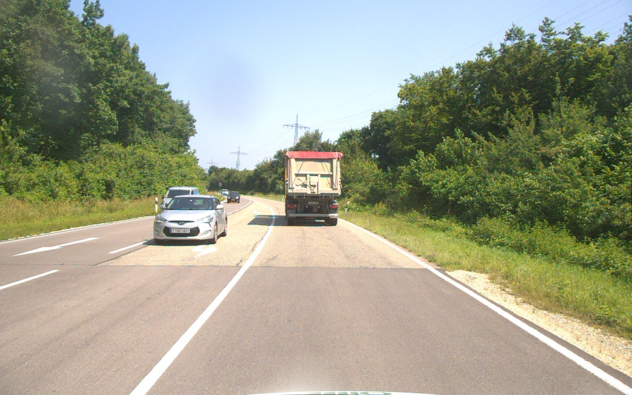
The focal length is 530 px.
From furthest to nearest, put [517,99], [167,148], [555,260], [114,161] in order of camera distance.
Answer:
1. [167,148]
2. [114,161]
3. [517,99]
4. [555,260]

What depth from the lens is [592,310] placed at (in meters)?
7.62

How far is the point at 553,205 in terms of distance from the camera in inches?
664

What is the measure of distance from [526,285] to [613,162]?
11006 mm

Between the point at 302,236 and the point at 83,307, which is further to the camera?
the point at 302,236

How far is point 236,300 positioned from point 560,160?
1330cm

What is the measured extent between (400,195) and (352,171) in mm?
24799

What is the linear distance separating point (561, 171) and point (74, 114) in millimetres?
46703

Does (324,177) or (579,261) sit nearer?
(579,261)

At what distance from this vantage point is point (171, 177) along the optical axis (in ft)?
197

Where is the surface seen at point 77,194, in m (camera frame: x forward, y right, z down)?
(33.18, -15.21, 0.02)

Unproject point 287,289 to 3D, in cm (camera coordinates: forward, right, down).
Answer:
(857, -55, 146)

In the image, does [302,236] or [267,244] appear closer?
[267,244]

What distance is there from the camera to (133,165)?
45529mm

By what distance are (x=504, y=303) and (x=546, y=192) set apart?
11.4 m

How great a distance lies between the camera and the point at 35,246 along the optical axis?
575 inches

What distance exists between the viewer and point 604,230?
14647 mm

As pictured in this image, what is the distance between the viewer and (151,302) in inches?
295

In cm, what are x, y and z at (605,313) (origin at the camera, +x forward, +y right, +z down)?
(718, 385, 153)

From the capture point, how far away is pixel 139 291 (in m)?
8.23

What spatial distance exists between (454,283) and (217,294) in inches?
161

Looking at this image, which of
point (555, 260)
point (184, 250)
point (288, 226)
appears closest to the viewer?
point (555, 260)

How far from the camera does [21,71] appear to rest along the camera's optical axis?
38207 millimetres
